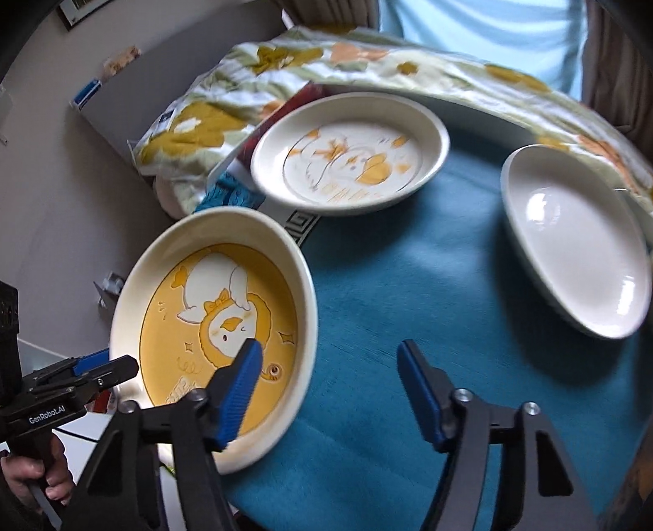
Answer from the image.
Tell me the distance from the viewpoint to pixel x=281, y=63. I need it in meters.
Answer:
0.721 m
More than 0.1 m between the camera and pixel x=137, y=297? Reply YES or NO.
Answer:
YES
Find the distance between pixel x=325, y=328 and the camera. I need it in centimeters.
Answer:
16.0 cm
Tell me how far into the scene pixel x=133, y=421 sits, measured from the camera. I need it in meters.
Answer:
0.054 m
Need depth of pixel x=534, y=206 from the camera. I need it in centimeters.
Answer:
15.6 cm
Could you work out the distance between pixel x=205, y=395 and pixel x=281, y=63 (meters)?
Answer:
1.042 m
